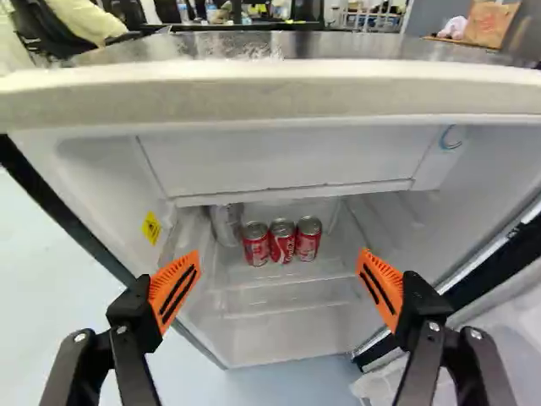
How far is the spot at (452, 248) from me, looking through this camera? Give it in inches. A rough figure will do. Approximately 11in.
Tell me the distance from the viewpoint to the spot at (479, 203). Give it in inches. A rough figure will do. 9in from the camera.
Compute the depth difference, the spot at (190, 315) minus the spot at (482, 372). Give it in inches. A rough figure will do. The spot at (190, 315) sits 11in further back.
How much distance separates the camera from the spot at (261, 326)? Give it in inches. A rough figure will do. Estimated at 24in.
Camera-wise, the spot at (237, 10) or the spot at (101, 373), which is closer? The spot at (101, 373) sits closer.
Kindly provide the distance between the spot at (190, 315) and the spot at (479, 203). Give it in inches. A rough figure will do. I'd say 18in.
